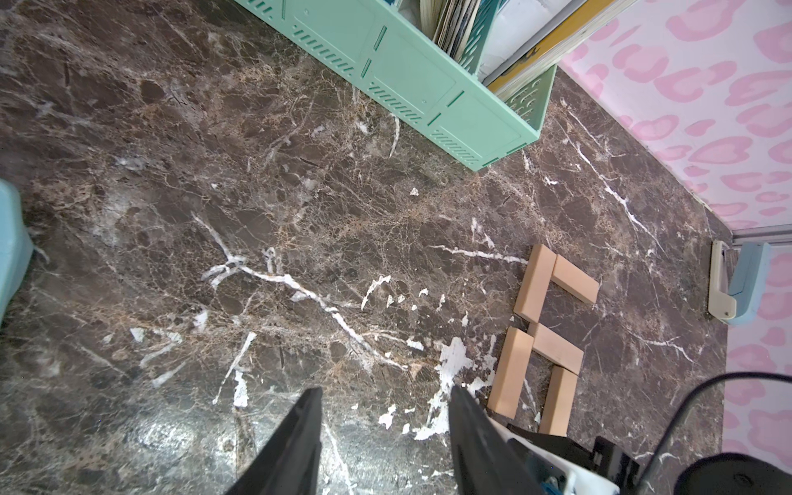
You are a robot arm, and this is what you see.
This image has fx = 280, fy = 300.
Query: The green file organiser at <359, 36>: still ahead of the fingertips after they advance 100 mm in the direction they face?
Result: yes
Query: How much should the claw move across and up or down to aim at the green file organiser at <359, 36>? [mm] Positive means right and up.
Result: [-24, 130]
